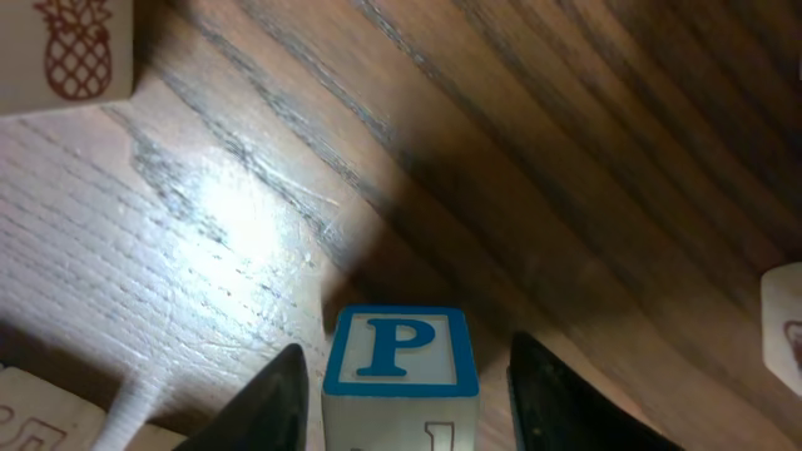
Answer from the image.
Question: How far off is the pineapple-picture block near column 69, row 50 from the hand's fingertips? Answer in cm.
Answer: 8.8 centimetres

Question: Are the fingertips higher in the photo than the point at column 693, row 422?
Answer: yes

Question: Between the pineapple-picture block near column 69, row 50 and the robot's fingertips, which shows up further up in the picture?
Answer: the pineapple-picture block near column 69, row 50

